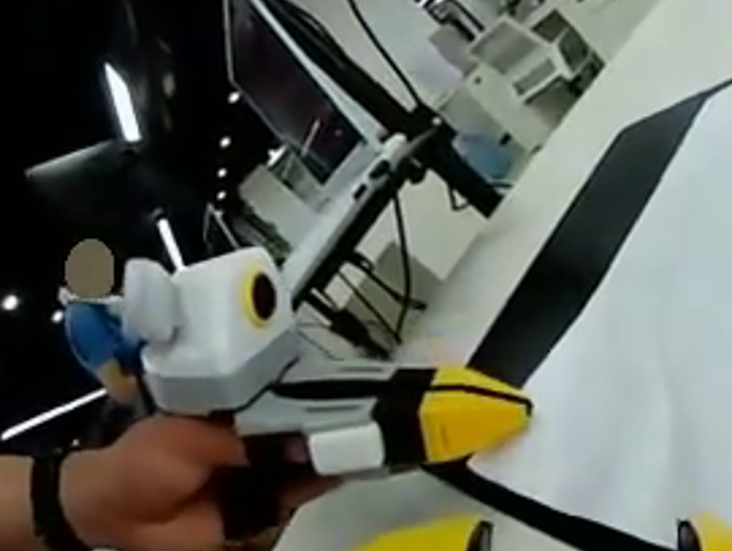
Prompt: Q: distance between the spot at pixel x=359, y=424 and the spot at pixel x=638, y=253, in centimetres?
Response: 16.8 centimetres.

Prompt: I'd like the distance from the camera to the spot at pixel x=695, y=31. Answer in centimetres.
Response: 47.0 centimetres.

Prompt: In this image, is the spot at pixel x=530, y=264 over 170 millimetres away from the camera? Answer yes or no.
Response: Yes.

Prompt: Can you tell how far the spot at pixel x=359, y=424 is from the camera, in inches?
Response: 9.5 inches.

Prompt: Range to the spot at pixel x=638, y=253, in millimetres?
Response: 276 millimetres.

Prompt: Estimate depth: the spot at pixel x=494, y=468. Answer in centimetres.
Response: 25.8 centimetres.

